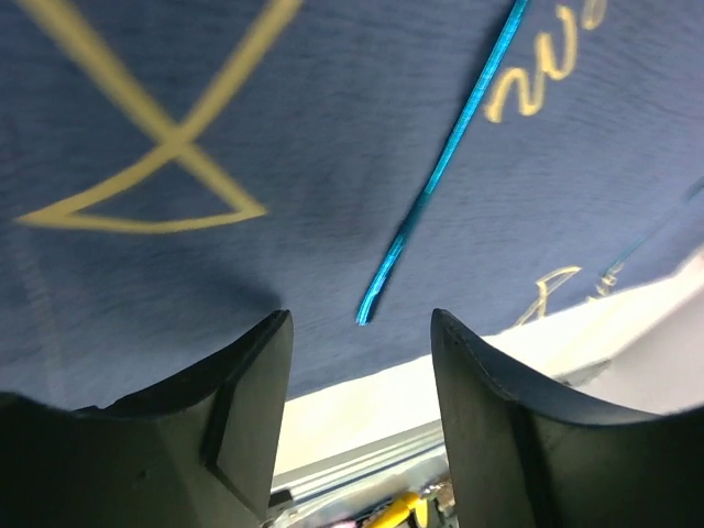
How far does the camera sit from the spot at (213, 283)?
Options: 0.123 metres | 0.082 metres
0.123 metres
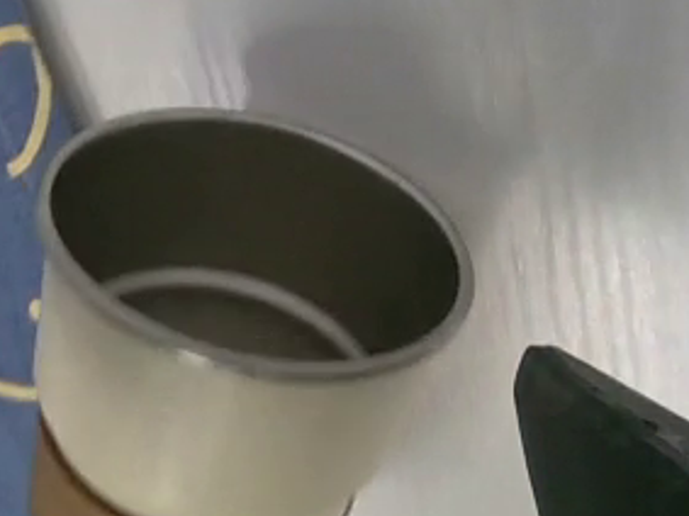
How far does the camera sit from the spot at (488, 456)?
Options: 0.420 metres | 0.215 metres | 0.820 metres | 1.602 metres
0.215 metres
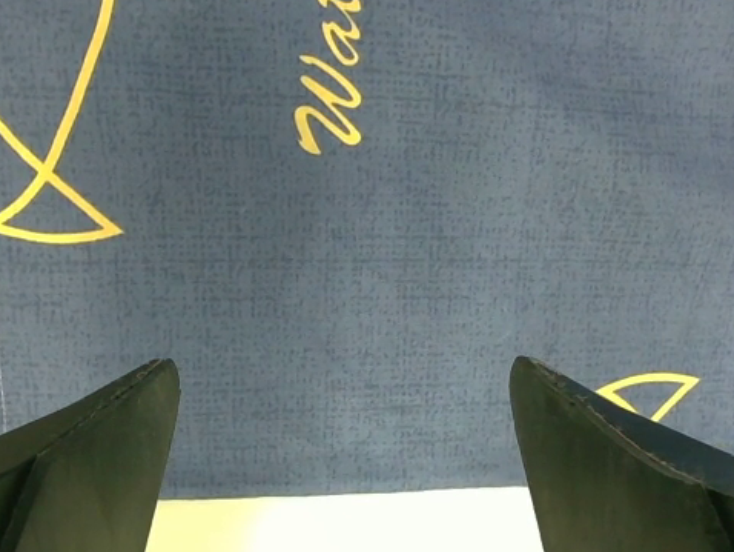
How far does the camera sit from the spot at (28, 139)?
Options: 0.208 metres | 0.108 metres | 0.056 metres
0.208 metres
